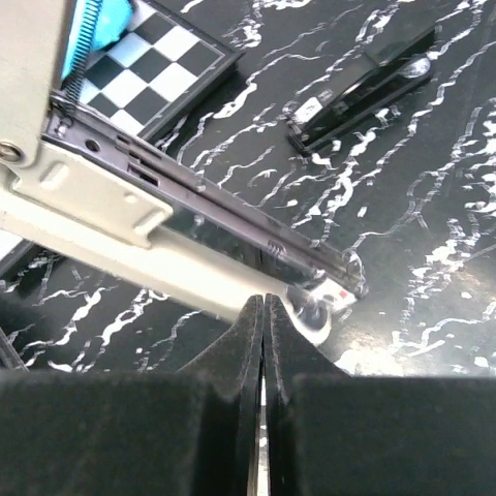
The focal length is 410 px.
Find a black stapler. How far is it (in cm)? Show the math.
Position in the image: (393, 66)
Edge pixels: (295, 147), (436, 28)
Apparent size = sqrt((436 - 295)**2 + (147 - 28)**2) = 185 px
True size ~ 14.8 cm
Distance from the camera = focal length * true size / apparent size = 410 * 14.8 / 185 = 32.8 cm
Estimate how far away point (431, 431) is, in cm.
3.1
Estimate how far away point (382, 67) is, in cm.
32.9
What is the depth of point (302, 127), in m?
0.339
